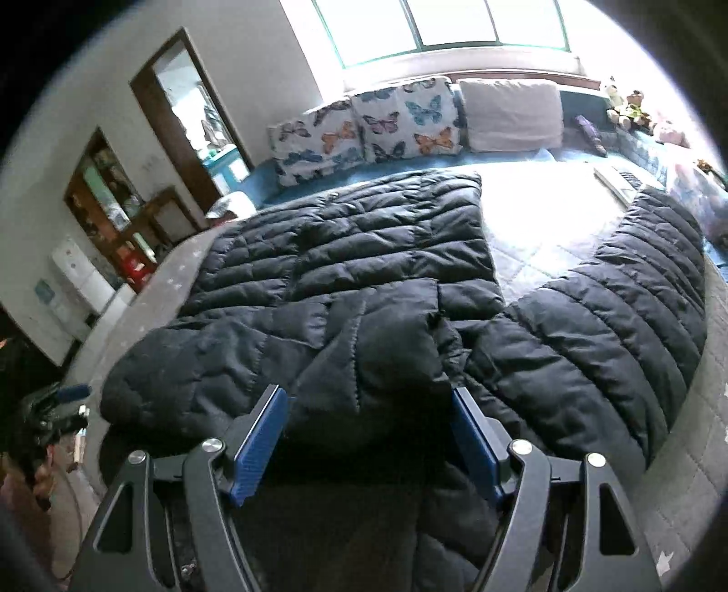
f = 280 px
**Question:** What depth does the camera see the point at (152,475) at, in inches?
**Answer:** 2.1 inches

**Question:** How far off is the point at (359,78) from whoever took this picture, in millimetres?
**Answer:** 1666 millimetres

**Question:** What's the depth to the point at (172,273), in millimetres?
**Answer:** 564 millimetres

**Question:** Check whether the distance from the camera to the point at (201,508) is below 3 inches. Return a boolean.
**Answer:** True

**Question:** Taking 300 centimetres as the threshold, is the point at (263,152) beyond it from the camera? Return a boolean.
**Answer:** False

